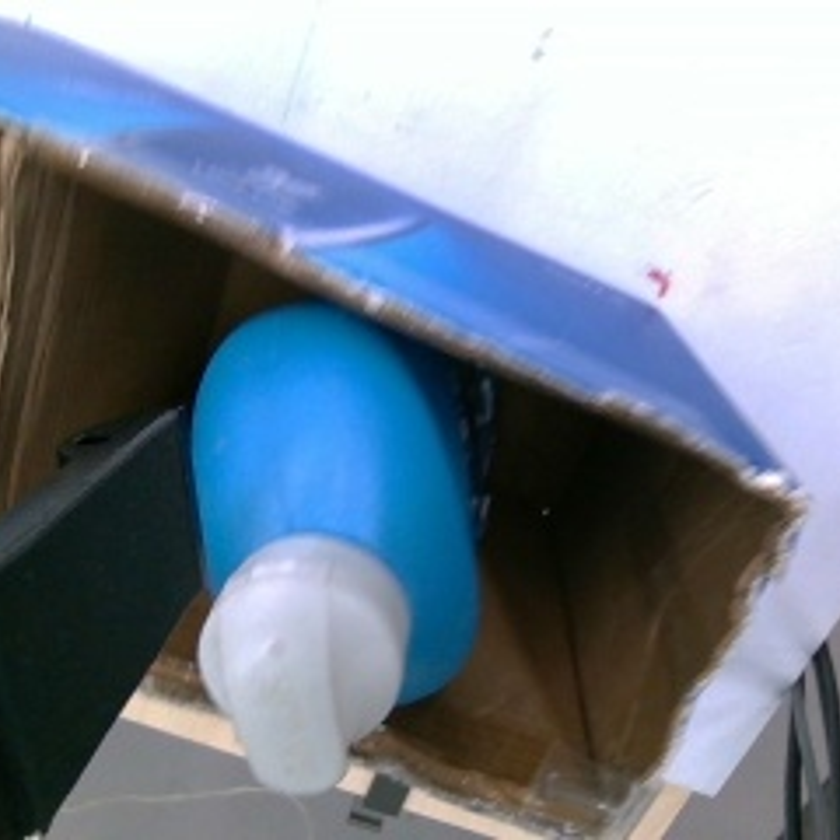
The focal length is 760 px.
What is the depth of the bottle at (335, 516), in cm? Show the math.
Real size ≈ 8.1 cm
Opposite edges: (328, 308), (344, 770)
Size in the image = √((344 − 328)² + (770 − 308)²) = 462 px
Depth = focal length × real size / size in the image = 760 × 8.1 / 462 = 13.3 cm
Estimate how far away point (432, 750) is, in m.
0.175
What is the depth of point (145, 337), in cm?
21.3
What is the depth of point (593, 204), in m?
0.282
